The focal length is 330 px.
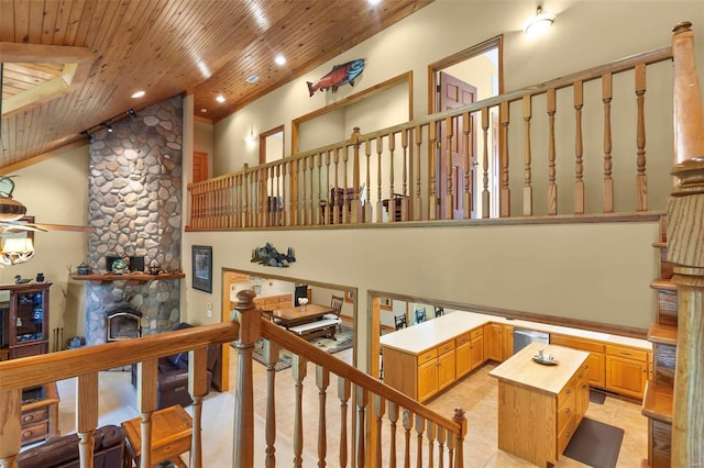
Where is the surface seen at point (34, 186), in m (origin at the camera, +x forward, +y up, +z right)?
(6.23, 0.90, -5.96)

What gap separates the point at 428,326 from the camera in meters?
6.26

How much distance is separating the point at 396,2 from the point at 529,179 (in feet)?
11.6

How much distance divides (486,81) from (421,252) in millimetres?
4264

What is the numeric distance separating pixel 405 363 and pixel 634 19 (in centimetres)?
472

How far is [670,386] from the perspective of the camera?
1.35 metres

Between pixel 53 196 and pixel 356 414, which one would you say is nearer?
pixel 356 414

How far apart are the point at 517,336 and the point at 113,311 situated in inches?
300

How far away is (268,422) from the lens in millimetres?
1208

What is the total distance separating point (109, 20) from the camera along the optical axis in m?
2.64

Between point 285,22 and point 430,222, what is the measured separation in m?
3.87

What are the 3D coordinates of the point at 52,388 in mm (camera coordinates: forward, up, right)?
(4637, -2163, -4195)

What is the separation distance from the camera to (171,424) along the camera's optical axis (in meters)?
2.97

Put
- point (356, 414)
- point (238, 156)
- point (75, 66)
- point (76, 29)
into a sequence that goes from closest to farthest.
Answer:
point (356, 414), point (76, 29), point (75, 66), point (238, 156)

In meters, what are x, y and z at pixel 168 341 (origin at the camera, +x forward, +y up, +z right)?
(0.91, -0.29, -0.50)

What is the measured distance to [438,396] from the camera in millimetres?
5445

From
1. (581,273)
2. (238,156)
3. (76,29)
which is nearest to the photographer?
(581,273)

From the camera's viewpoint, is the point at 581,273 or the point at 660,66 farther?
the point at 660,66

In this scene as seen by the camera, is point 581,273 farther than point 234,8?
No

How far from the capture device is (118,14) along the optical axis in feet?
8.67

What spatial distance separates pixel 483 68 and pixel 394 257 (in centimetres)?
428

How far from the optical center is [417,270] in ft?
9.40

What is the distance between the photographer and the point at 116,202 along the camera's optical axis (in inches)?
250
